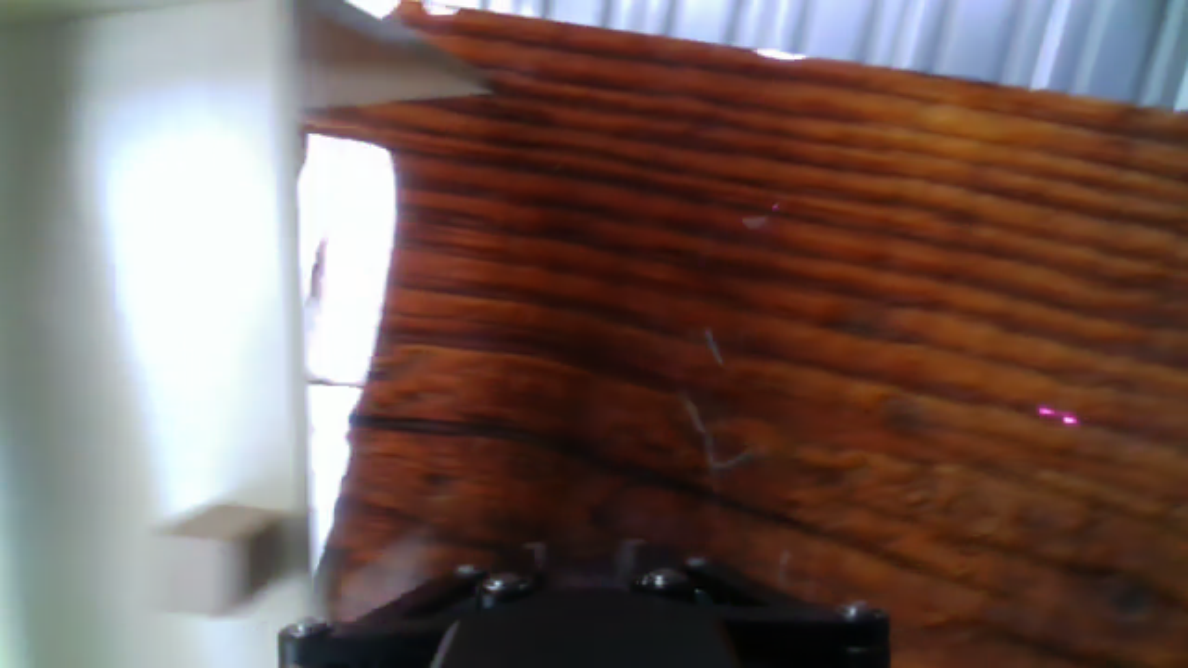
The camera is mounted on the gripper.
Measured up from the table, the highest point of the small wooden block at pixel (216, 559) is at 296 millimeters.
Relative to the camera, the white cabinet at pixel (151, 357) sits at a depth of 318 millimeters.
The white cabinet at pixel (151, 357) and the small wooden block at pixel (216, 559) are 85 millimeters apart.
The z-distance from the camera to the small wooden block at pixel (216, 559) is 284 millimeters.
